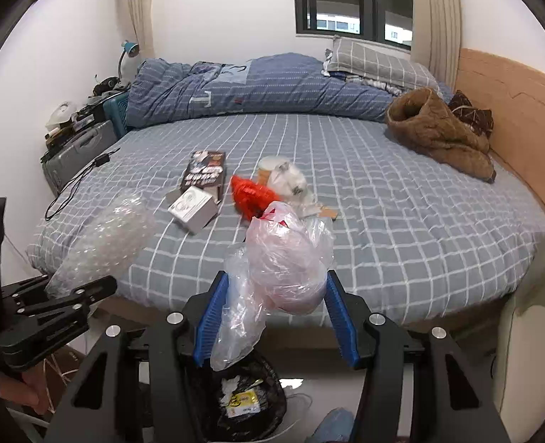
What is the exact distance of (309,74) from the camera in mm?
863

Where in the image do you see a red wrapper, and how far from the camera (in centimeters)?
[253,197], 36.4 centimeters

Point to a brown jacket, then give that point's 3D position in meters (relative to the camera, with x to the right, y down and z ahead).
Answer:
[440, 133], at (0.575, -0.305, 0.545)

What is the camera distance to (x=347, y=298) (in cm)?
8.7

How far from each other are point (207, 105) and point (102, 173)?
60.6cm

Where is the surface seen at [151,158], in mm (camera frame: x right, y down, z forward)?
(-435, -227, 679)

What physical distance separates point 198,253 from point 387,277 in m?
0.31

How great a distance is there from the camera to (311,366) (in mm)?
615

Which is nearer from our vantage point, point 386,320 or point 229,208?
point 386,320

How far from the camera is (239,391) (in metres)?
0.54

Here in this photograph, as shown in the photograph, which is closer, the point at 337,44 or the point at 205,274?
the point at 205,274

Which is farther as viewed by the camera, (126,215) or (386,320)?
(126,215)

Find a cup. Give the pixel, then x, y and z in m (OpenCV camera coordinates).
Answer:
[264,175], at (-0.015, -0.089, 0.422)

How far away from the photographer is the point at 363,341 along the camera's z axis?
6.3 cm

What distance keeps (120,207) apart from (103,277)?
68mm

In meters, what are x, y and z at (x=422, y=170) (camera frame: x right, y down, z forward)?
(0.445, -0.153, 0.529)

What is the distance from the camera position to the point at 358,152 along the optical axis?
24.80 inches

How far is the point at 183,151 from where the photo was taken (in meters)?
0.69

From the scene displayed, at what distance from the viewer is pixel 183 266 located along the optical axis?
33.7cm

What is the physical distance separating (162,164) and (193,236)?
38.0 centimetres
